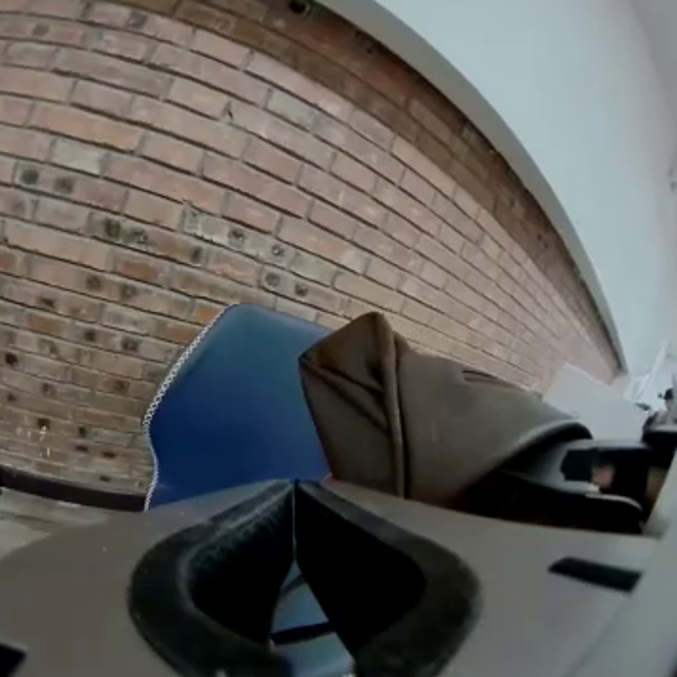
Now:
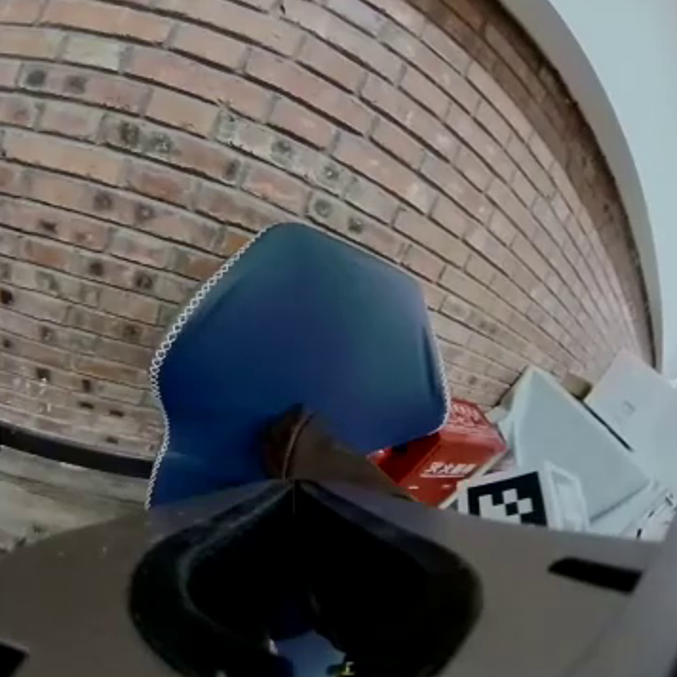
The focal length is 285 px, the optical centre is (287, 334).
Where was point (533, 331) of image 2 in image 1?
[478, 356]
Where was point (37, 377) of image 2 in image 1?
[37, 426]
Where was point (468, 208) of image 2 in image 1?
[399, 263]
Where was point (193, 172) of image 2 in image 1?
[166, 258]
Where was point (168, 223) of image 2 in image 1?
[148, 299]
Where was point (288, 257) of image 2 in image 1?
[241, 332]
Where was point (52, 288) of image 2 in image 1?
[52, 351]
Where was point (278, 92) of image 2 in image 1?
[230, 189]
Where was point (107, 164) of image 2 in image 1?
[96, 253]
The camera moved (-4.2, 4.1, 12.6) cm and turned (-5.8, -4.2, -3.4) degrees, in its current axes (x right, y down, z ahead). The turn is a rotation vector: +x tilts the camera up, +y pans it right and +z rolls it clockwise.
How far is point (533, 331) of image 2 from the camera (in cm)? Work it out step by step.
Same point in image 1: (478, 356)
Lens distortion: too large to triangulate
Estimated depth ≈ 80.2 cm
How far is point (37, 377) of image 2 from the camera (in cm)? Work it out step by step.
Same point in image 1: (37, 426)
Lens distortion: too large to triangulate
Estimated depth ≈ 53.9 cm
